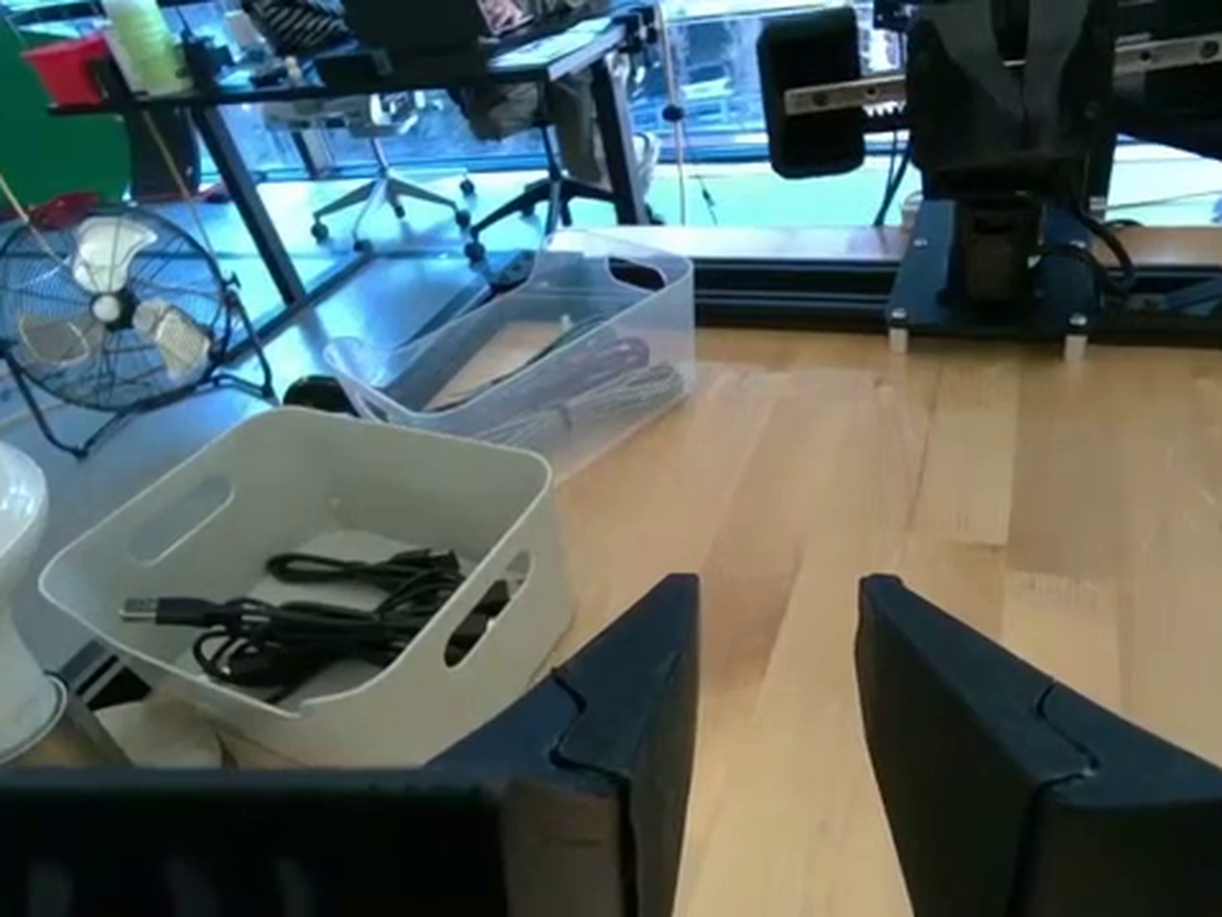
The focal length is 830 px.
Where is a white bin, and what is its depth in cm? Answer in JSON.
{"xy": [314, 482], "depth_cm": 45.1}
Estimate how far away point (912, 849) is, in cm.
8.3
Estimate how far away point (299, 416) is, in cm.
42.7
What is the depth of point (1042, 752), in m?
0.062
